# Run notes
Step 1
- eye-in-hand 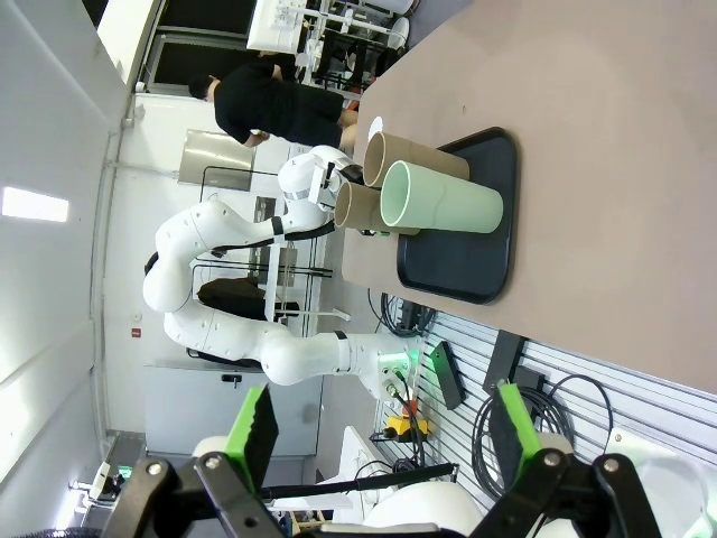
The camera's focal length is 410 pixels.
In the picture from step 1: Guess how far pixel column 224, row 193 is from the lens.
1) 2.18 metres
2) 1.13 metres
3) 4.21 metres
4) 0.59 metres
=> 3)
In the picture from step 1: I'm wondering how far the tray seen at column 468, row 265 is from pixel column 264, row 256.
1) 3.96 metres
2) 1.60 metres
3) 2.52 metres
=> 1)
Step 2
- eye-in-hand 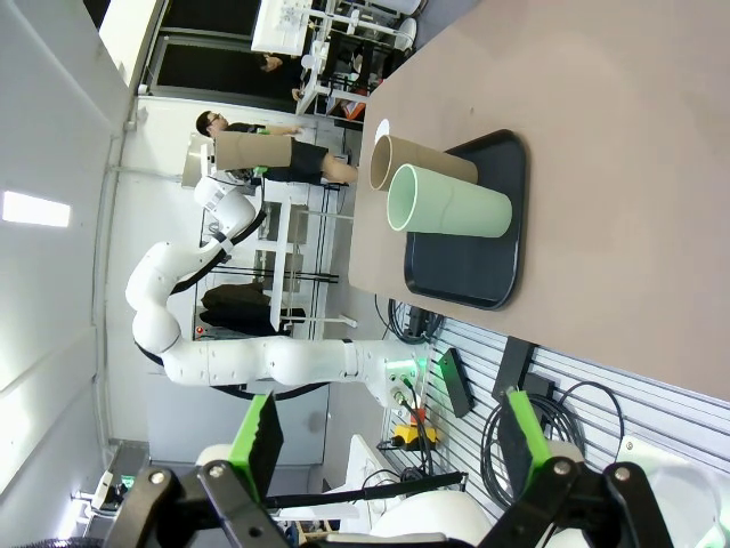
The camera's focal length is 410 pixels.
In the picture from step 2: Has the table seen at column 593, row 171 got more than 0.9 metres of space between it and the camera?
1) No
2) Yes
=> 1)
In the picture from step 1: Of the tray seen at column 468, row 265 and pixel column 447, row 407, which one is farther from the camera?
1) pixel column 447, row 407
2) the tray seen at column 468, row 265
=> 1)
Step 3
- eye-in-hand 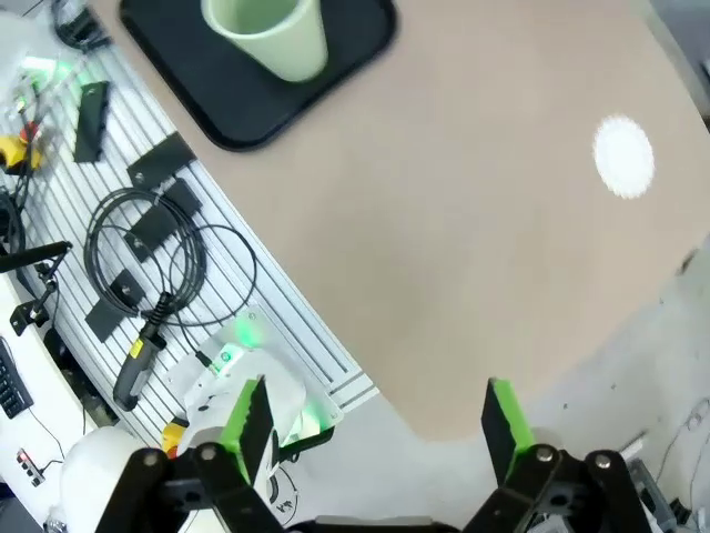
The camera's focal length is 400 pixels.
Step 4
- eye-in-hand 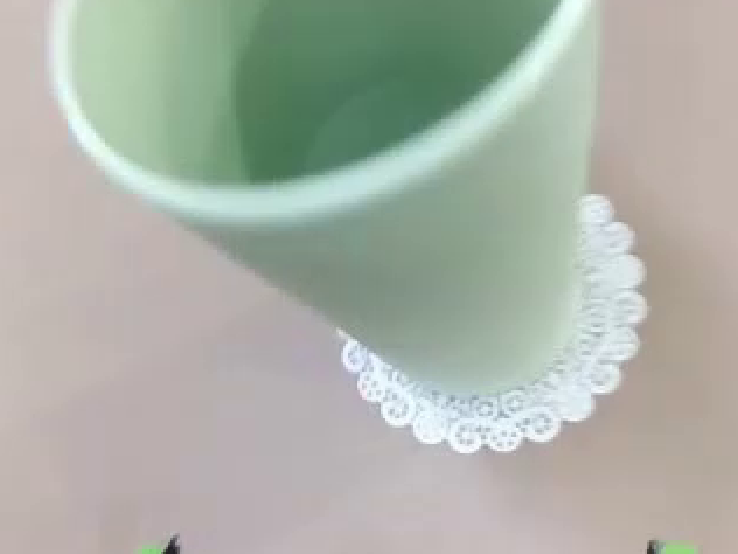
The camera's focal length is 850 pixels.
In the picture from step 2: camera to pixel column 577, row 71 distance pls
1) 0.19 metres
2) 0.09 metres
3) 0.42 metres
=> 3)
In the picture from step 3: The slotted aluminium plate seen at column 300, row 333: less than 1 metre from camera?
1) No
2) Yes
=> 2)
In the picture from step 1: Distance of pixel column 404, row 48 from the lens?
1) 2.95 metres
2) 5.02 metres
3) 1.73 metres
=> 1)
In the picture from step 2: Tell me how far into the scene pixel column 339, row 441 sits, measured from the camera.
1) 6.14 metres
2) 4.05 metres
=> 2)
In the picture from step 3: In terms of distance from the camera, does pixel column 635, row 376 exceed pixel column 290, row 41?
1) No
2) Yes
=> 2)
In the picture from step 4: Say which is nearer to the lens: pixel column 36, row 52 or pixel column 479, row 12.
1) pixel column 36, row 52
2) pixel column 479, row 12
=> 2)
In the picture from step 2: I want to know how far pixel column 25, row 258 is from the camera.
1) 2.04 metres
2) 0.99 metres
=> 1)
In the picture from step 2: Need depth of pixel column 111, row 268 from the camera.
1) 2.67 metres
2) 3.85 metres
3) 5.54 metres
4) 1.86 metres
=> 2)
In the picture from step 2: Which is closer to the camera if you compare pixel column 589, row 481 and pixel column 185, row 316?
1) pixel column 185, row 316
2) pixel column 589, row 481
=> 2)
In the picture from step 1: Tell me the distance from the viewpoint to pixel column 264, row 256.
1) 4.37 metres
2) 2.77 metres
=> 1)
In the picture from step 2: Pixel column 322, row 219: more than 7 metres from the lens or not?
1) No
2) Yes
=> 1)
